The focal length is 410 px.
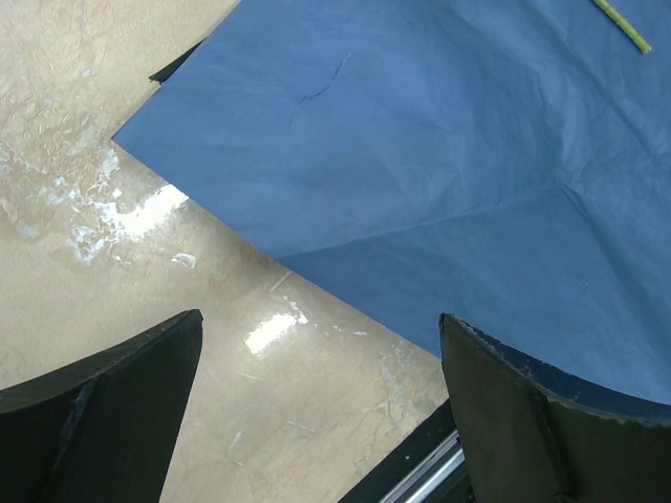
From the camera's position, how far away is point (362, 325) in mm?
297

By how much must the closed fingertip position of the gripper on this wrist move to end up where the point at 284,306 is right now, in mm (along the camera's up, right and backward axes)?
(-11, -31, -133)

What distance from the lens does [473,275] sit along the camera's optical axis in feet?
0.887

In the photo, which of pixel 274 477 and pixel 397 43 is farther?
pixel 274 477

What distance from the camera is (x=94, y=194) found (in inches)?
9.67

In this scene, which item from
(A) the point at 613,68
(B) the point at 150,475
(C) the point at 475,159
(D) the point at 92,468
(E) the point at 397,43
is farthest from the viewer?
(A) the point at 613,68

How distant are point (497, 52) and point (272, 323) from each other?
25.2 centimetres

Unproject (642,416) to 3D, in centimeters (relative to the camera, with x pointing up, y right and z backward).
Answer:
(-2.5, 4.5, -6.1)

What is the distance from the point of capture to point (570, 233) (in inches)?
12.13

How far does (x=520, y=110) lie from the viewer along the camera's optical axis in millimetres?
302

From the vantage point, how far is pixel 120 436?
0.302ft

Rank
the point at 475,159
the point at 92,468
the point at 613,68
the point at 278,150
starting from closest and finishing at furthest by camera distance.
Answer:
the point at 92,468 → the point at 278,150 → the point at 475,159 → the point at 613,68

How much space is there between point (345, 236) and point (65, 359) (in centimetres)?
19.0

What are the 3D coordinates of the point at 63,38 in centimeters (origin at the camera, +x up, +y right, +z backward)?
(12.4, -16.0, -23.2)

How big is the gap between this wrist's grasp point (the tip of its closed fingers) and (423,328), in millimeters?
113

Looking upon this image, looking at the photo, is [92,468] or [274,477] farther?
[274,477]

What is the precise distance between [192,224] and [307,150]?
88 mm

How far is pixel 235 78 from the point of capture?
242mm

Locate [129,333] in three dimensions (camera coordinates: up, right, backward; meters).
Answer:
(-0.050, -0.136, -0.259)

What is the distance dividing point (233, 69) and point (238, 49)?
0.013 m

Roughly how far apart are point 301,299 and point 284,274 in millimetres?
21

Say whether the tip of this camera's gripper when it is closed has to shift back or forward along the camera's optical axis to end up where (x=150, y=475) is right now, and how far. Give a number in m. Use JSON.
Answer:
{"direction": "back", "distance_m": 0.041}

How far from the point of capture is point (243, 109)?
0.794 ft

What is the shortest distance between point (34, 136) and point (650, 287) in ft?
1.485

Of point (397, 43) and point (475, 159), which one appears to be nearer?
point (397, 43)

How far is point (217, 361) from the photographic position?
0.275 meters

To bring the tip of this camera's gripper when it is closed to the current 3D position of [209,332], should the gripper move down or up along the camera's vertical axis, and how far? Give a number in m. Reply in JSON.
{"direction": "down", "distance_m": 0.027}
